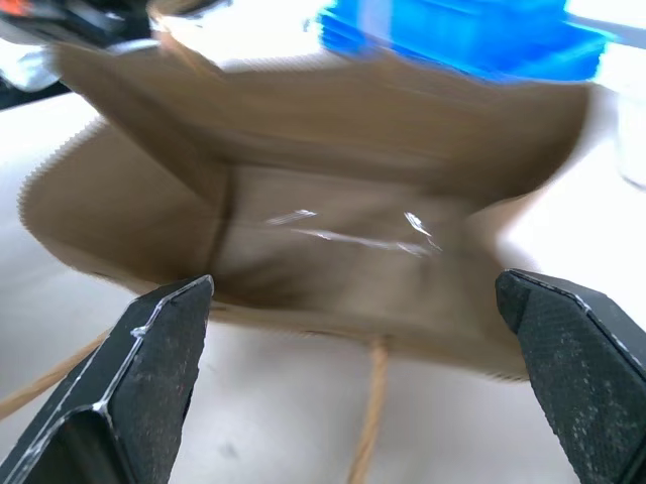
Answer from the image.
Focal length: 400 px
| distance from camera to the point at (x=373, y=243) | 218 millimeters |
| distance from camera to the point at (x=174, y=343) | 76 millimeters |
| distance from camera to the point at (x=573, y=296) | 75 millimeters |
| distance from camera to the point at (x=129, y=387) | 61 millimeters |
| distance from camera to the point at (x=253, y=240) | 222 millimeters |
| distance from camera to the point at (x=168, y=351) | 73 millimeters |
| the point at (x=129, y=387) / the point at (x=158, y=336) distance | 11 millimeters |
